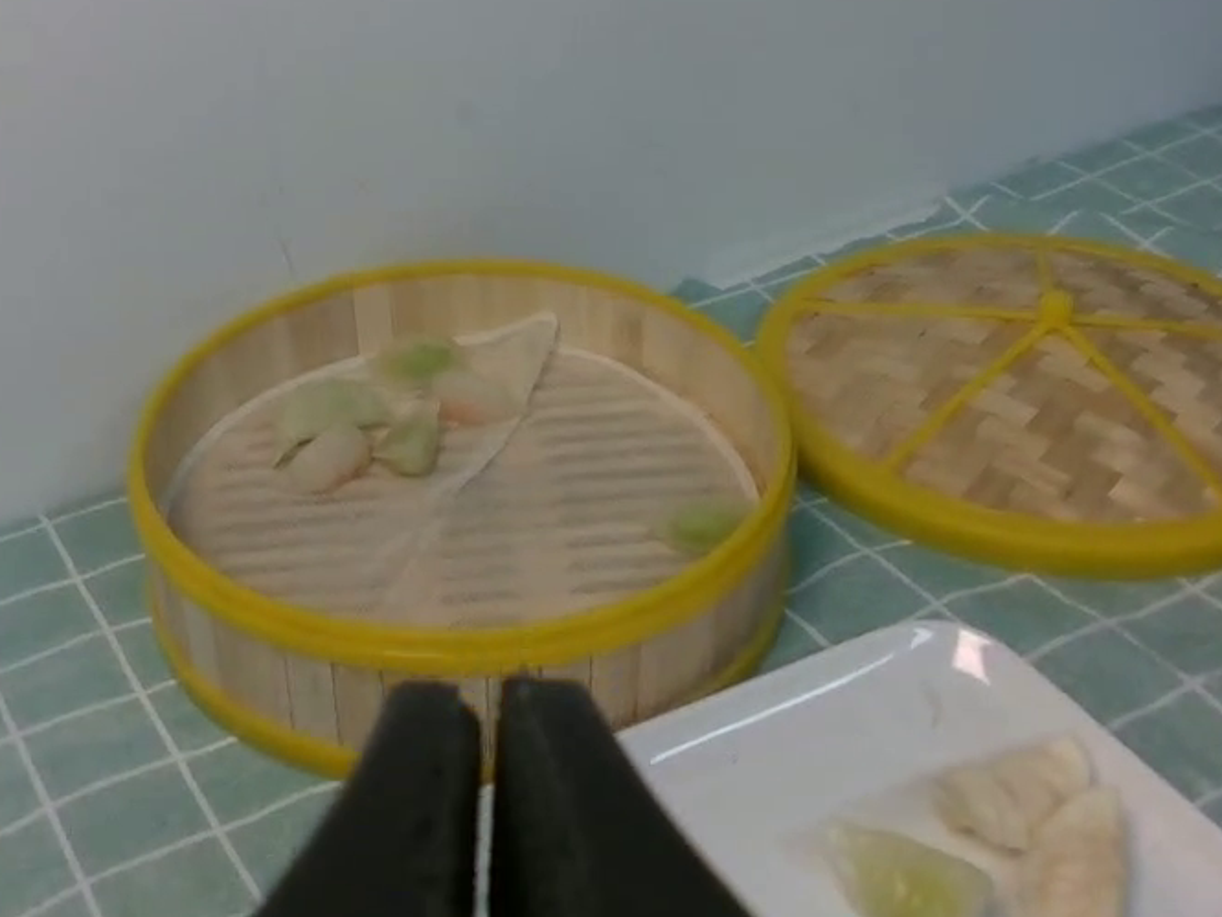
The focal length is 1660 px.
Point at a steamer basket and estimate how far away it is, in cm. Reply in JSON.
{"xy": [554, 596], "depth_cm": 60.3}
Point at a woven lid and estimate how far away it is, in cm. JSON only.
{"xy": [1068, 408], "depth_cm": 71.2}
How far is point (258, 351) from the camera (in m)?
0.707
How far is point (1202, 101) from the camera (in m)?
1.000
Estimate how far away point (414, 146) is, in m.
0.726
